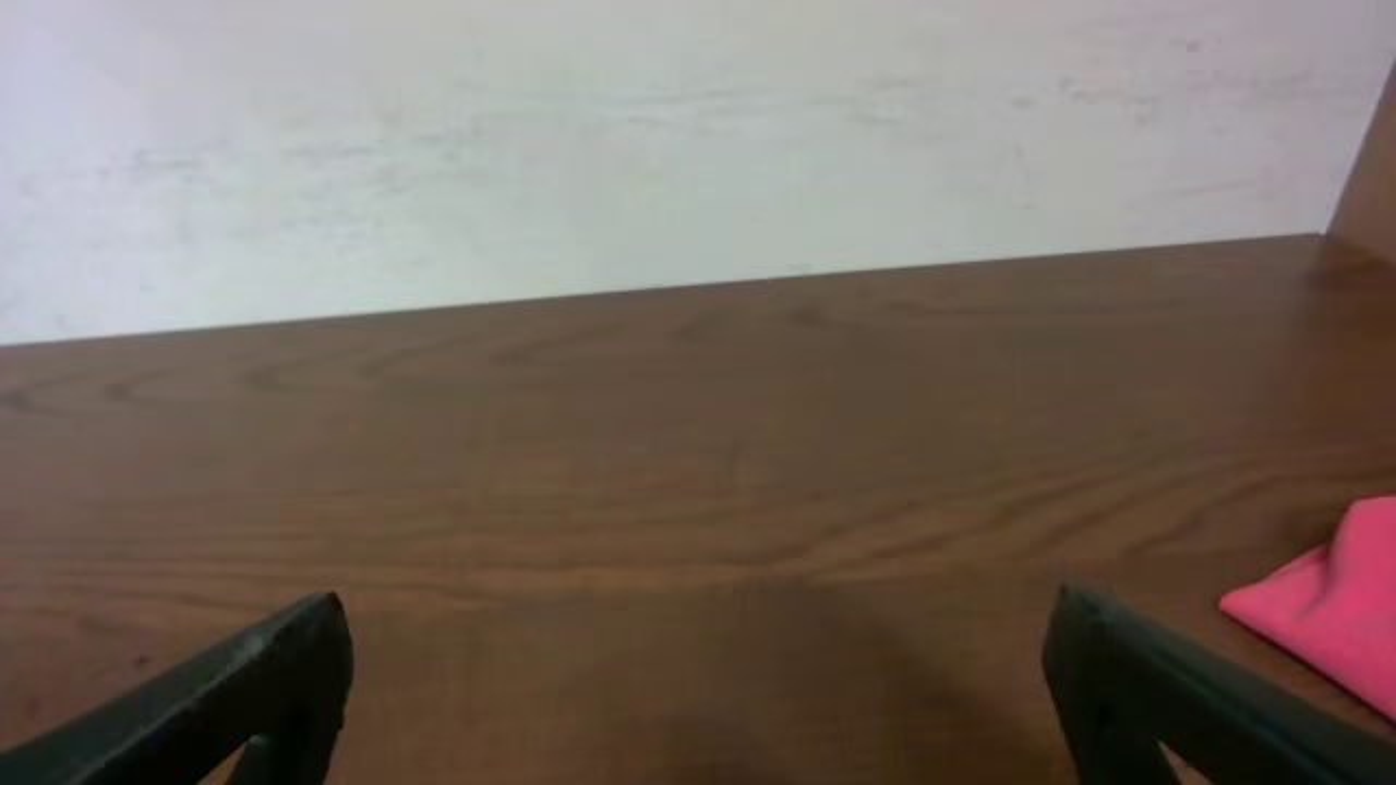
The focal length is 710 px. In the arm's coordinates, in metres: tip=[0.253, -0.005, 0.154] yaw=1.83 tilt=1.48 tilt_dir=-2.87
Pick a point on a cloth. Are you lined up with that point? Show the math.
Cloth: at (1320, 607)
Going straight down, the gripper lands: below the image
Offset right in the image ≈ 0.219 m
Offset up in the image ≈ 0.124 m
Image right, in the arm's axes = (cos(yaw), sin(yaw)) = (cos(1.83), sin(1.83)) = (-0.256, 0.967)
Image up, in the arm's axes = (-sin(yaw), cos(yaw)) = (-0.967, -0.256)
Move = offset right × image right + offset up × image up = 0.219 × (-0.256, 0.967) + 0.124 × (-0.967, -0.256) = (-0.176, 0.180) m
Goal = tip + move = (0.253, -0.005) + (-0.176, 0.180) = (0.077, 0.175) m
Distance to move = √((-0.176)² + 0.180²) = 0.252 m
Lined up (within 0.02 m)? 0.252 ≥ 0.02, so no
